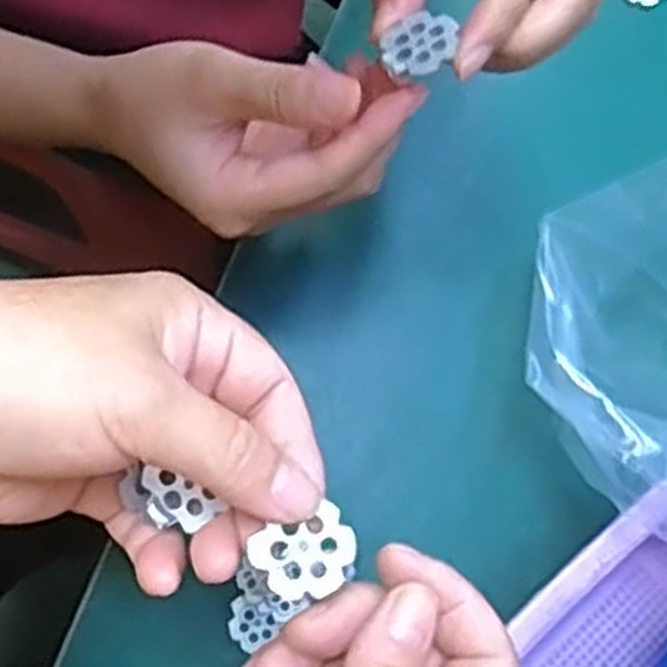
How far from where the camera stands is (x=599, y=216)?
433mm

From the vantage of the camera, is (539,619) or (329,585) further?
(539,619)

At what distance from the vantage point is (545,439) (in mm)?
488

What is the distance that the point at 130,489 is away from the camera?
0.268 metres

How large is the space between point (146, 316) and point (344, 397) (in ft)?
0.818

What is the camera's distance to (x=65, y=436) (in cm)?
22.5

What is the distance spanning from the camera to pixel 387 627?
254mm

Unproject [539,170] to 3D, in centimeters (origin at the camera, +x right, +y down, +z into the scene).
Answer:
(10.7, -8.5, 51.0)

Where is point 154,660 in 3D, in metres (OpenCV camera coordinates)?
(-0.083, 0.152, 0.455)

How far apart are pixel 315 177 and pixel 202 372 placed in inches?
3.55

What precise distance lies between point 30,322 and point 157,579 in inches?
3.03

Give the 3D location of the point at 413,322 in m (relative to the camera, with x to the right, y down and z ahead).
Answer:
(0.041, -0.006, 0.494)

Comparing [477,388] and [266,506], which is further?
[477,388]

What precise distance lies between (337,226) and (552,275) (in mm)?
117

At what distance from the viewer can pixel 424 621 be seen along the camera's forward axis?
258 mm

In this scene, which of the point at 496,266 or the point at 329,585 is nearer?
the point at 329,585

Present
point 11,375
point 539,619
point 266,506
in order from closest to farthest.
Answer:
point 11,375, point 266,506, point 539,619

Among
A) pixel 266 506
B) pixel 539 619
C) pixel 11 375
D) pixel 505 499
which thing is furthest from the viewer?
pixel 505 499

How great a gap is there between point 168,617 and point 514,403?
7.74 inches

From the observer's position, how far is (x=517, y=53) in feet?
1.017

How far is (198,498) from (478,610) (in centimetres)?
8.2

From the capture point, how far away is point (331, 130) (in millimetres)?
317

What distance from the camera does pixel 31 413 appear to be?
224 mm
